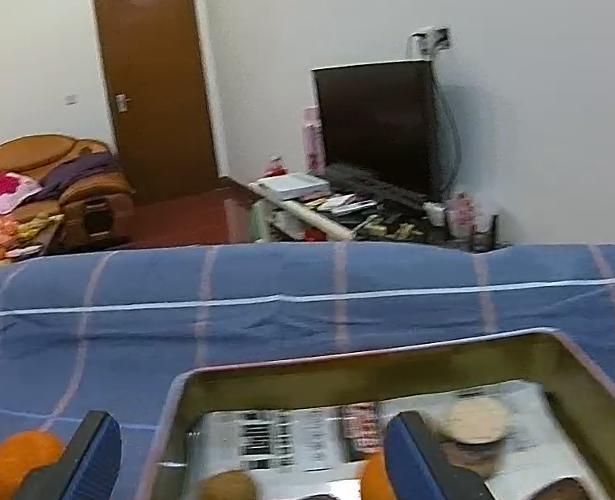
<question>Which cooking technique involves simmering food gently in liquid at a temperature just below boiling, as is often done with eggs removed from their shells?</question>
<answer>Poaching</answer>
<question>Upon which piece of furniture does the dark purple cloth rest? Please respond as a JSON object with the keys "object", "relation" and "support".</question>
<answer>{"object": "dark purple cloth", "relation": "on", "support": "brown sofa"}</answer>
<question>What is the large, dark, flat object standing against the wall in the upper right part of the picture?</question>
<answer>A television</answer>
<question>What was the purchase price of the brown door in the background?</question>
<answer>The photo cannot show this.</answer>
<question>closer one? point [158, 403] / point [176, 180]</question>
<answer>point [158, 403]</answer>
<question>the depth at the point @ [230, 498], in m?</question>
<answer>0.19 metres</answer>
